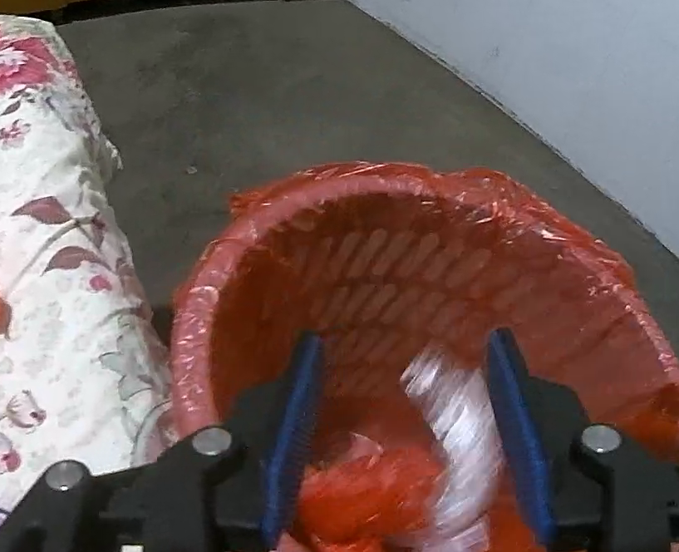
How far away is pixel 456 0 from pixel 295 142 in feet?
2.781

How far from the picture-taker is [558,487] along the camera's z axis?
0.235 ft

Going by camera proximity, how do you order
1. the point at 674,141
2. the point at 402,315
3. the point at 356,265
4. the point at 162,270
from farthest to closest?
the point at 674,141
the point at 162,270
the point at 402,315
the point at 356,265

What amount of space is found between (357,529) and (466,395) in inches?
5.55

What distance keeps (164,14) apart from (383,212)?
62.14 inches

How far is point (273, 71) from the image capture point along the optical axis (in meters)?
1.395

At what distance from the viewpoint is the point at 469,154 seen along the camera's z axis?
1.312m

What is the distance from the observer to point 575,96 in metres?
1.307

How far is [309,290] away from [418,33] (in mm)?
1680

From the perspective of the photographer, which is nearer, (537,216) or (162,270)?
(537,216)

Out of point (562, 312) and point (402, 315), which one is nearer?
point (562, 312)

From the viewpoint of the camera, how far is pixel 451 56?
163.1cm

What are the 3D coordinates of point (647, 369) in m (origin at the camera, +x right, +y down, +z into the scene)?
(0.185, 0.062, 0.269)

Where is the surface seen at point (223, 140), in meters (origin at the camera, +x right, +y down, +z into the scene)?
(-0.273, -0.308, 1.136)

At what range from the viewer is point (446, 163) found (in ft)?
4.135

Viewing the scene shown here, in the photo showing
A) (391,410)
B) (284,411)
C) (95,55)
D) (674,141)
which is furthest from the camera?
(95,55)

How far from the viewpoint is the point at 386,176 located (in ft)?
1.039

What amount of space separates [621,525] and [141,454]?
0.524 ft

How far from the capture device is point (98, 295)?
21.3 centimetres

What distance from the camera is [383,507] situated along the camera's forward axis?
12.88 inches

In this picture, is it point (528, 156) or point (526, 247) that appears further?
point (528, 156)

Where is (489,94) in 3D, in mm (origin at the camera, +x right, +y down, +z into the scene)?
(491, -599, 1560)
